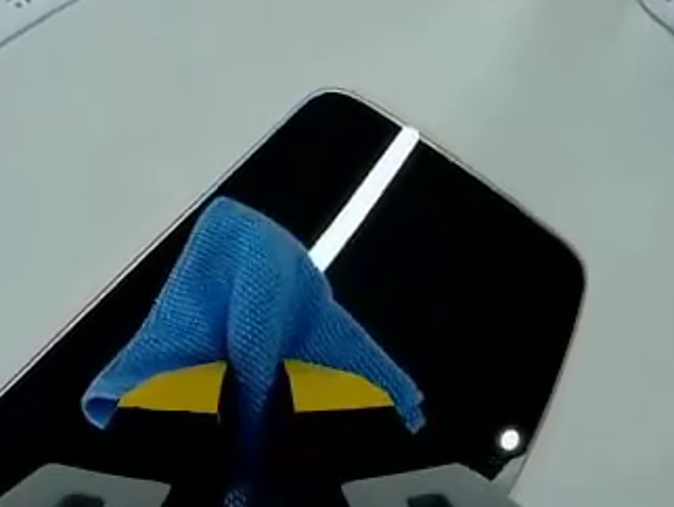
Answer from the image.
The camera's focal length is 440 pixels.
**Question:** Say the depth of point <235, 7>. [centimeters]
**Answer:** 21.7 cm

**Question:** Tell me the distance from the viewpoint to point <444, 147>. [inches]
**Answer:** 7.8 in

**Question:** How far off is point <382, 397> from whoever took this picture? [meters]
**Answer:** 0.098 m

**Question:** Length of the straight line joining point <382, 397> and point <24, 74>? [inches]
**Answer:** 8.3 in

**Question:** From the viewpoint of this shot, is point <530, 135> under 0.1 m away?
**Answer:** no

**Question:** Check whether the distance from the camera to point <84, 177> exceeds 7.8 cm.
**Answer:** yes

